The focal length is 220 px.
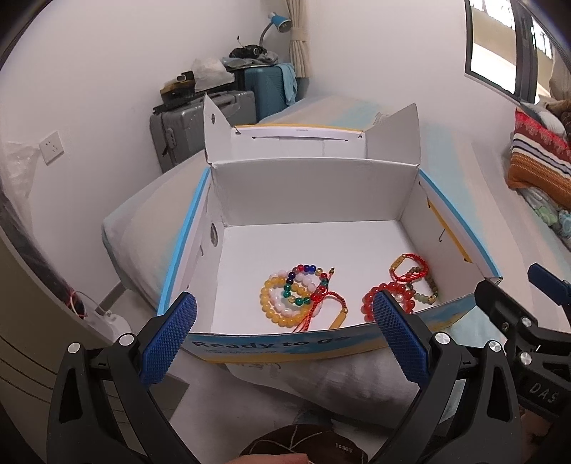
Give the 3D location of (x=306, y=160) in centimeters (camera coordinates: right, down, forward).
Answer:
(3.2, -10.3, 29.6)

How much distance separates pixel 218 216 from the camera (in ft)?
1.097

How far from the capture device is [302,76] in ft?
3.450

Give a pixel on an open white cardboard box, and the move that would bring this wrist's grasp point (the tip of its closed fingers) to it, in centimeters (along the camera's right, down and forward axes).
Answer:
(313, 192), offset (4.6, -9.9, 20.2)

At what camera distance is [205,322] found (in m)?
0.229

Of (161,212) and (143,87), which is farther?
(143,87)

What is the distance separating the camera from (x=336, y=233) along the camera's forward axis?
1.170ft

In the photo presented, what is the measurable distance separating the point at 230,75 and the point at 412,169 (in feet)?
2.873

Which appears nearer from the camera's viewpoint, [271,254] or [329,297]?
[329,297]

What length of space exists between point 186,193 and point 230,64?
2.657 ft

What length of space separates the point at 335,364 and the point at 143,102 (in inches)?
41.30

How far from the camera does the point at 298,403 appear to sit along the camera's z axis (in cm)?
57.1

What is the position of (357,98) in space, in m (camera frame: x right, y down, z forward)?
(0.455, -0.835, 1.109)

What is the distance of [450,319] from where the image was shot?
0.628ft

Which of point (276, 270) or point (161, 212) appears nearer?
point (276, 270)

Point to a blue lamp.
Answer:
[274,21]

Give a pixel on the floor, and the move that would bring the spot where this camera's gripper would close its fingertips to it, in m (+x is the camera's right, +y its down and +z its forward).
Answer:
[140,304], offset (-0.653, 0.288, 0.681)

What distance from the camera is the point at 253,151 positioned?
498mm

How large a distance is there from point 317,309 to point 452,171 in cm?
74.0

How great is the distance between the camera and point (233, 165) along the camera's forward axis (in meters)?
0.290
